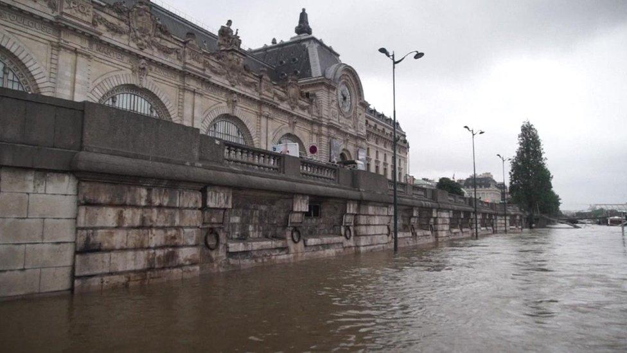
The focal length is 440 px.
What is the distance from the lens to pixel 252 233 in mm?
12250

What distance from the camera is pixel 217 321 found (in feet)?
19.9

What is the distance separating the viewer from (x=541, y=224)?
7438cm

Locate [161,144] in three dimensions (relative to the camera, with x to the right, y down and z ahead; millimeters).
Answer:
(-3183, -673, 9305)

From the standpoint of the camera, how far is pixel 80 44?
954 inches

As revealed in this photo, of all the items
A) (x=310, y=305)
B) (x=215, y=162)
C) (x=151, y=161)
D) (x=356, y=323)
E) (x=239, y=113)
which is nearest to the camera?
(x=356, y=323)

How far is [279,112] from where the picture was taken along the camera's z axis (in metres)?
40.1

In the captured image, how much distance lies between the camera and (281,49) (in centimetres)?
5228

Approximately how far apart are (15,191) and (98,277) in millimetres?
1962

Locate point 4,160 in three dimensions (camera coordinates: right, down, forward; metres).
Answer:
(-4.81, -0.25, 6.93)

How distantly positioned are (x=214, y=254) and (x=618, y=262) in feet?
41.7

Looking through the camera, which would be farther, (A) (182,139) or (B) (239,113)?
(B) (239,113)

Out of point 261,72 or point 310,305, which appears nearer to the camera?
point 310,305

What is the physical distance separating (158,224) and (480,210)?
35516 millimetres

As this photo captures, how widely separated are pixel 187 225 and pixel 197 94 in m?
23.5

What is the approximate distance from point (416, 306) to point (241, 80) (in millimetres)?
30912

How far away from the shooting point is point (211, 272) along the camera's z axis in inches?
401

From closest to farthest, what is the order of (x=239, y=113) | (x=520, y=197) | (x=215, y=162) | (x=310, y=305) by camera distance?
(x=310, y=305)
(x=215, y=162)
(x=239, y=113)
(x=520, y=197)

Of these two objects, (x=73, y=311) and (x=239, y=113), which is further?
(x=239, y=113)

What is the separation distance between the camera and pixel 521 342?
5133 millimetres

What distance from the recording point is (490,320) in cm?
619

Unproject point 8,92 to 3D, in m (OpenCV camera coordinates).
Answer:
(-4.94, -1.35, 7.19)

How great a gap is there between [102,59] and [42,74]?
3578 mm
